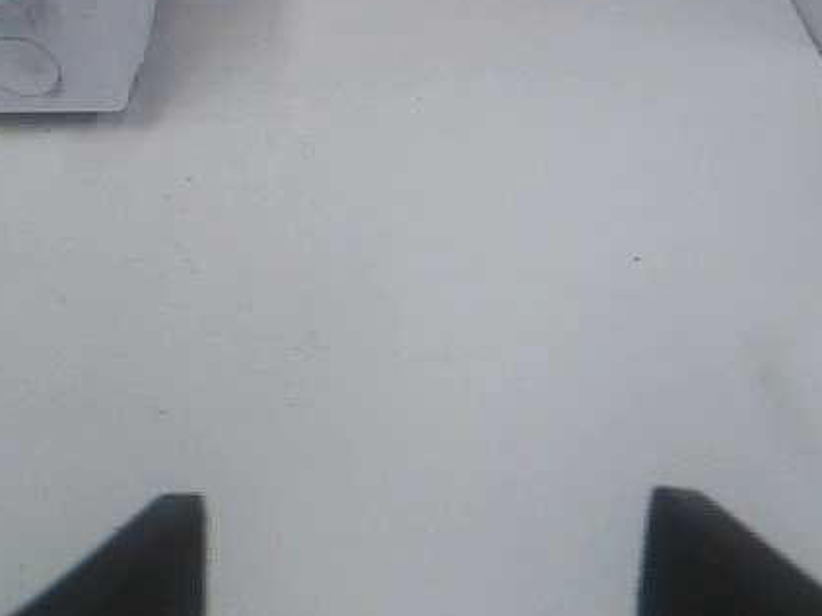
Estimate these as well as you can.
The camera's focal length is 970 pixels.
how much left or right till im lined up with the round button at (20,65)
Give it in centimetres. Left: 19.3 cm
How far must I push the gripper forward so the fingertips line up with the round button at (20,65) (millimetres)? ~403 mm
